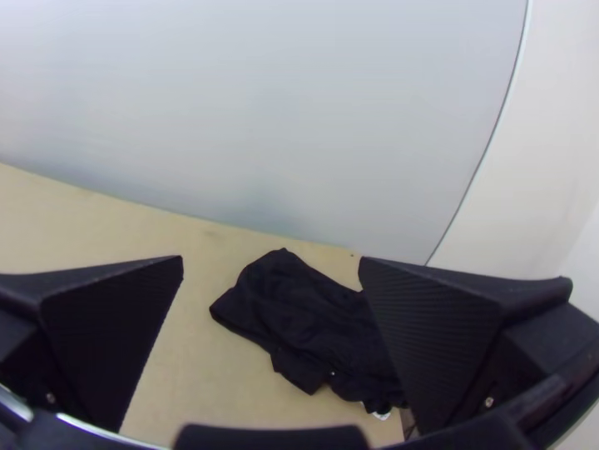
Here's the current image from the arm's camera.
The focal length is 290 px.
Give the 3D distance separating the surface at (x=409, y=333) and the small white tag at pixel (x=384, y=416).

345 mm.

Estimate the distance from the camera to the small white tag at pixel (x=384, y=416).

315 mm.

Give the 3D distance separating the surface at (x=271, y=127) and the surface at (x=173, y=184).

248 mm.

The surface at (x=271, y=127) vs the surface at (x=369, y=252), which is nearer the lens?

The surface at (x=271, y=127).

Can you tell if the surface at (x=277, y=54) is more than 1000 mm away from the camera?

No.

